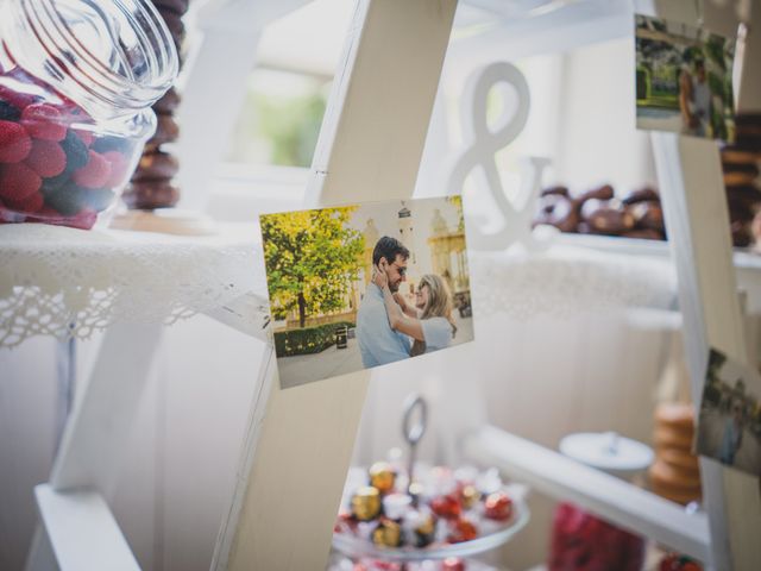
3D distance between the white ampersand letter located at column 485, row 157 and the photograph of park scene located at column 366, row 284: 11 in
the photograph of park scene located at column 366, row 284 range from camera: 28 in
depth to the white ampersand letter: 37 in
lens-to-spot at column 746, row 264 distance: 45 in
the spot at column 352, row 283 depth value: 28 in
measured distance the spot at column 306, row 265 to the spot at column 746, row 264: 26 in
the spot at column 352, row 283–the spot at column 358, row 115 distance: 5 in
range to the spot at column 306, row 265: 27 in
